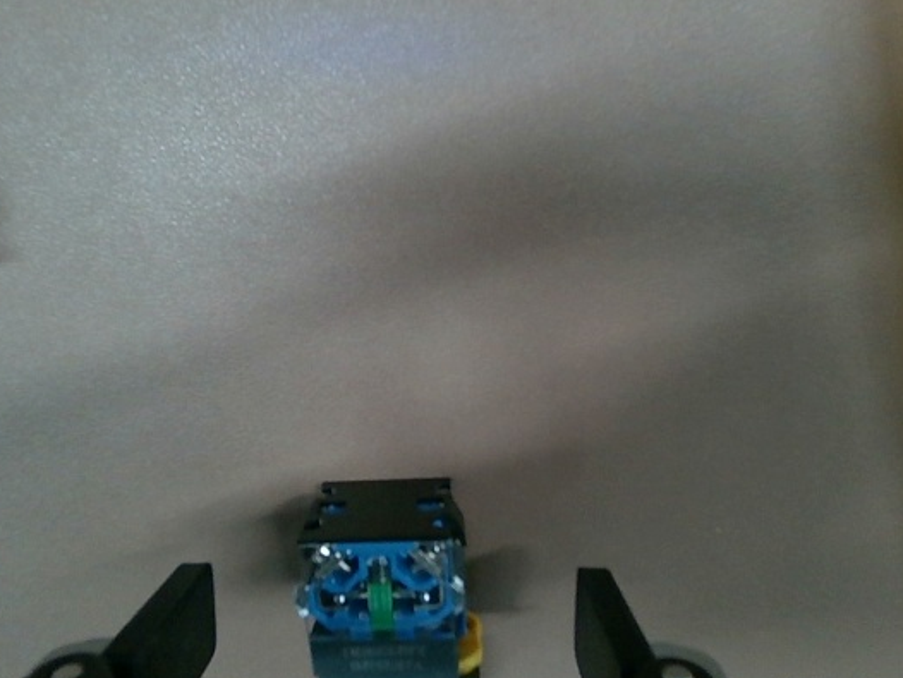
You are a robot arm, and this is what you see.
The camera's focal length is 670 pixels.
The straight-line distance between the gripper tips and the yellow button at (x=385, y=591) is 2.8 cm.
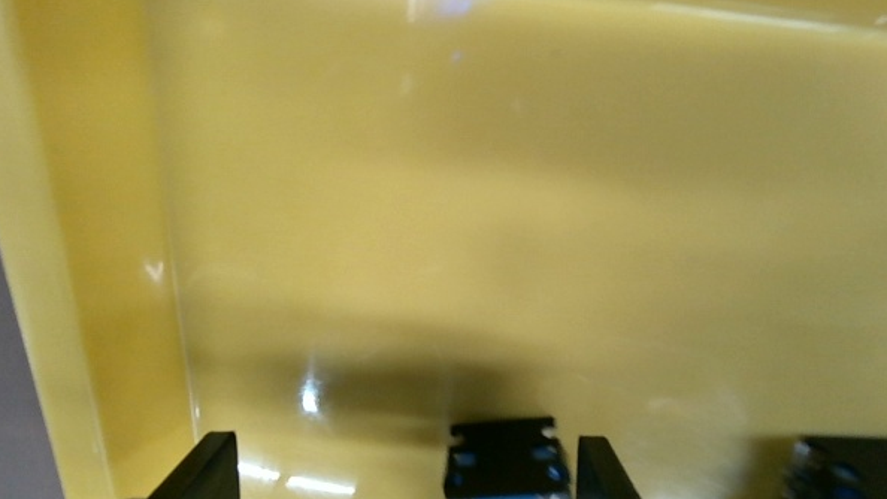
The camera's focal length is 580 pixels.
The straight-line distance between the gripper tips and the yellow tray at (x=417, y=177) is 7.8 cm.
